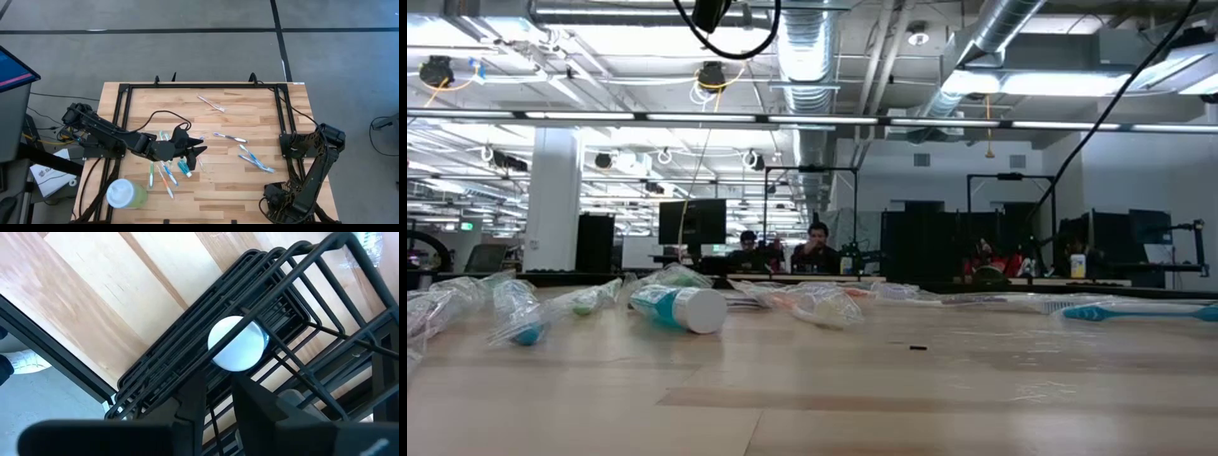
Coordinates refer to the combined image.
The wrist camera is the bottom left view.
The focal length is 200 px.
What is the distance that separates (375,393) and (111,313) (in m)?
0.211

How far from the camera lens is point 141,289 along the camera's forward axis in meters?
0.160

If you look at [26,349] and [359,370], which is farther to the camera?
[26,349]

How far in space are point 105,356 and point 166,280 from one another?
0.085 m

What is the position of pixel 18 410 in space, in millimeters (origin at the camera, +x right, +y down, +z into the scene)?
(-970, 351, 1073)

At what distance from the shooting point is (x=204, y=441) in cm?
21.6

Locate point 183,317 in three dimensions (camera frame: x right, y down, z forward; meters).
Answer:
(-0.013, -0.022, 0.161)

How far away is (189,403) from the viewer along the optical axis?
6.9 centimetres

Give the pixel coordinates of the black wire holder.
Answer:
(163, 358)

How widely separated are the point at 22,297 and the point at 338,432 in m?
0.205

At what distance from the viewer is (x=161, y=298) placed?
16.4 centimetres

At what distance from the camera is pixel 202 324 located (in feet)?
0.498

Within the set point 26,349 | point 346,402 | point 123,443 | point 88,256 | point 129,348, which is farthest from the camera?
point 26,349

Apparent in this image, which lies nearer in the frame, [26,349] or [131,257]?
[131,257]

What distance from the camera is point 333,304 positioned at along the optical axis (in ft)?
0.595

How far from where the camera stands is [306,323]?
162 millimetres

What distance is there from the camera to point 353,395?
212 mm

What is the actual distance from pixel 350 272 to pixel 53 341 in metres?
0.259
